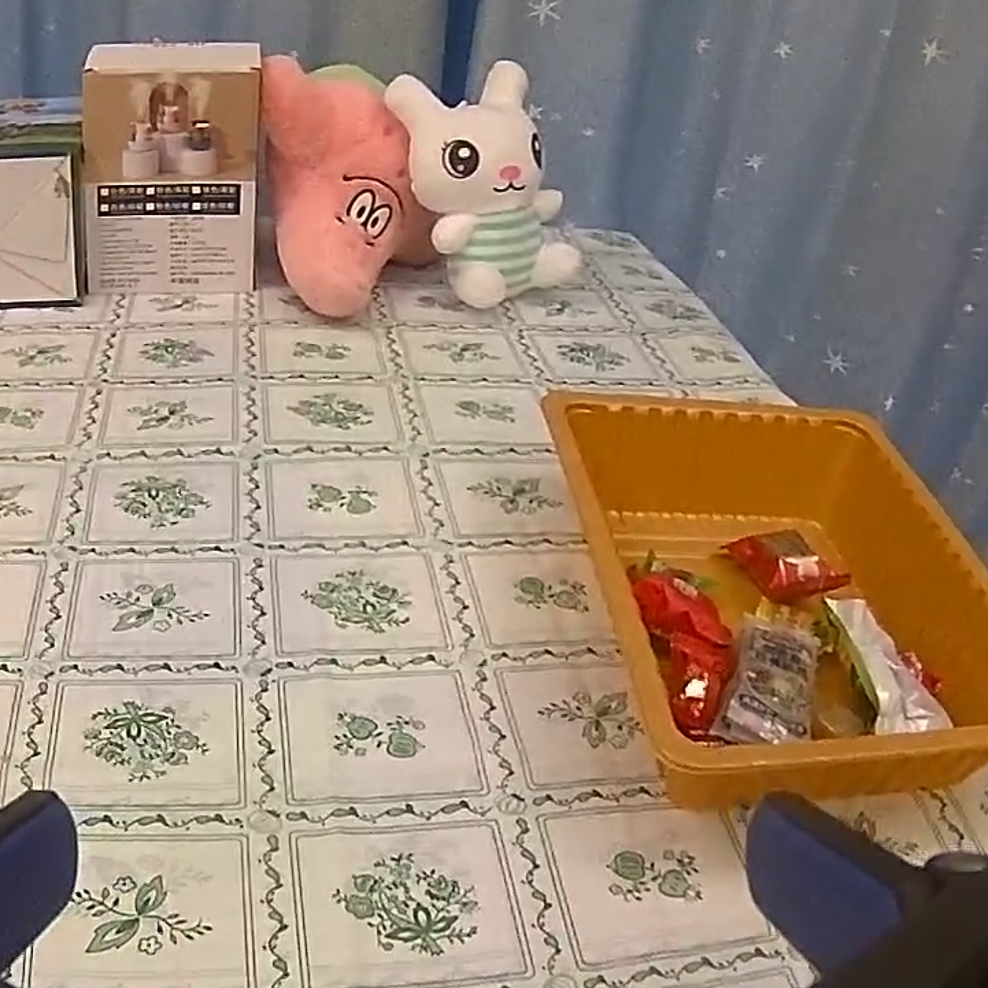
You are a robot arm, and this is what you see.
For the pink plush at x=337, y=152, the width is 0.107 metres.
Checking the pink plush at x=337, y=152 against the orange plastic tray at x=663, y=474, the one with less depth is the orange plastic tray.
The distance from the camera to the white bunny plush at x=474, y=159 comes out to 0.721 metres.
